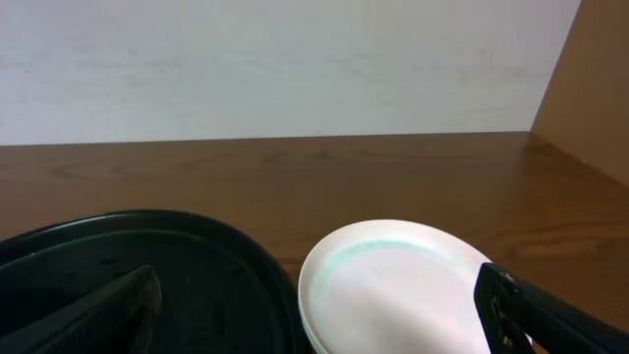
What's the range from the camera to the spot at pixel (86,321) in millimeters? A rough figure will do. Reply in plain English.
I'd say 66 millimeters.

What's the range from the camera to the spot at pixel (298,265) in millimeters? A rough figure will do. Reply in plain English.
I'd say 336 millimeters.

What's the range from the camera to the spot at pixel (195,14) in millimeters? A rough figure will do. Reply in plain English.
I'd say 498 millimeters.

What's the range from the camera to the spot at pixel (592,35) in millimeters? A rough figure will do. Reply in plain English.
I'd say 540 millimeters.

What's the range from the camera to the spot at pixel (71,139) in millimeters? A rough figure will do. Reply in plain English.
I'd say 578 millimeters.

